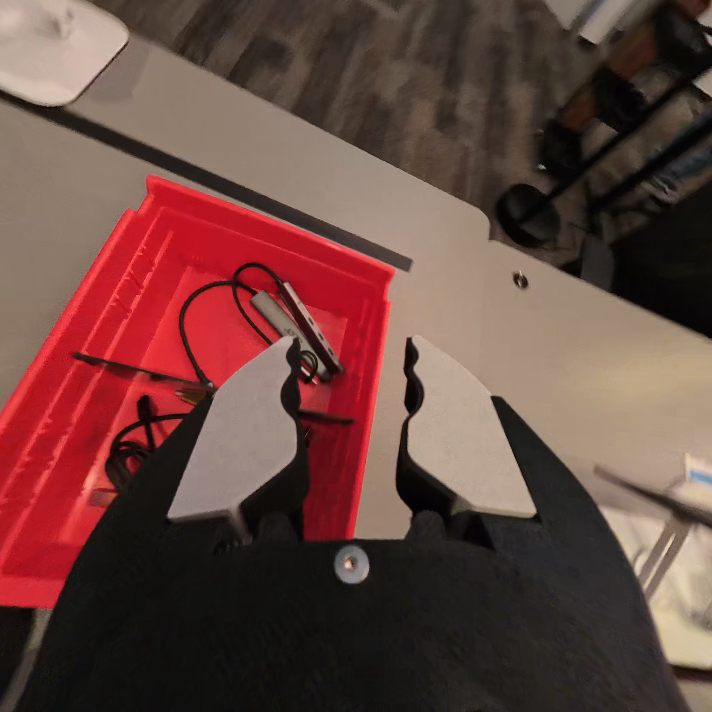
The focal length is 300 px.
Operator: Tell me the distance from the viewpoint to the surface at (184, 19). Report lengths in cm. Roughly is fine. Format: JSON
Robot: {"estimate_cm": 136}
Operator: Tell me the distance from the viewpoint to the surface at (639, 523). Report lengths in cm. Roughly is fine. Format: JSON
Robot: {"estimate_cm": 45}
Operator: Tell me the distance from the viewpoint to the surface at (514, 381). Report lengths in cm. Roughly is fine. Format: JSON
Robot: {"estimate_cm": 45}
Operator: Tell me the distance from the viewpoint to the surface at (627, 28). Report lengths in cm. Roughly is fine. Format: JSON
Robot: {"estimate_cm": 289}
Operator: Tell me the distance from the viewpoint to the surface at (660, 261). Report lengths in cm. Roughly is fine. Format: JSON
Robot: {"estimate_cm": 79}
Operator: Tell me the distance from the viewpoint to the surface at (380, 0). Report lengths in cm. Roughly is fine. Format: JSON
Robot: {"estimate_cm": 191}
